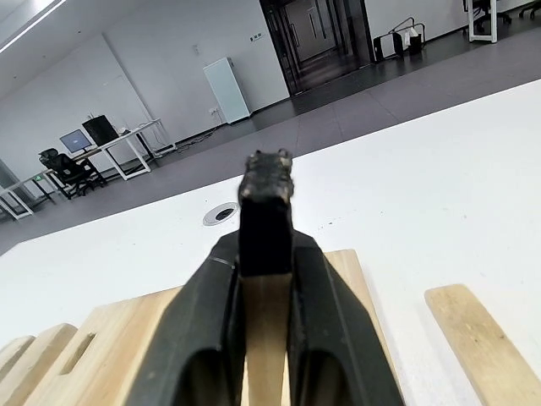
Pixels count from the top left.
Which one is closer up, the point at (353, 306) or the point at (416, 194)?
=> the point at (353, 306)
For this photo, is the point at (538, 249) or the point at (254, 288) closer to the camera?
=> the point at (254, 288)
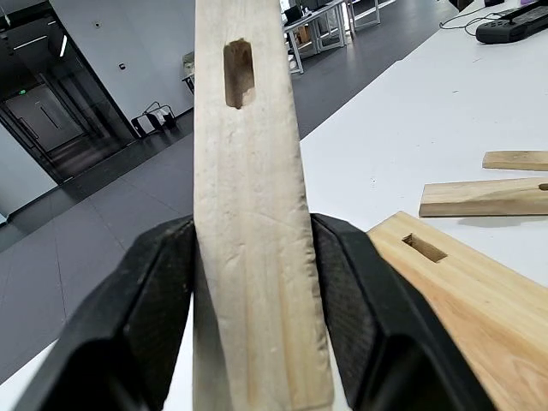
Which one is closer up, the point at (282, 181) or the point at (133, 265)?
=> the point at (133, 265)
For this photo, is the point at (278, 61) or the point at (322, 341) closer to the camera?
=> the point at (322, 341)
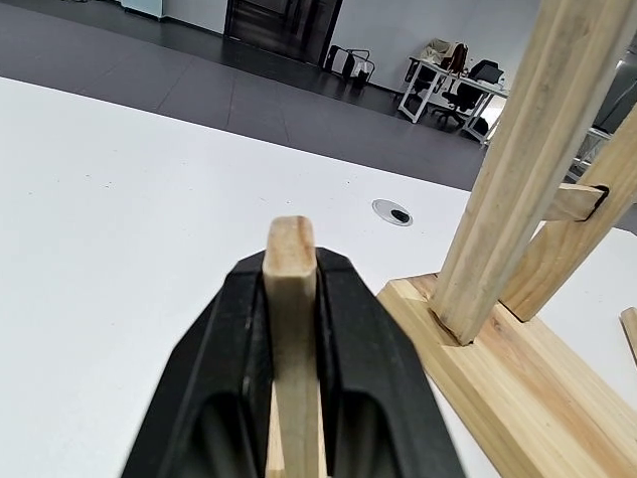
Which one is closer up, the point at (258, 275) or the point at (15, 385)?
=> the point at (258, 275)
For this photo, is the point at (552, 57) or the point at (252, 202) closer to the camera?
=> the point at (552, 57)
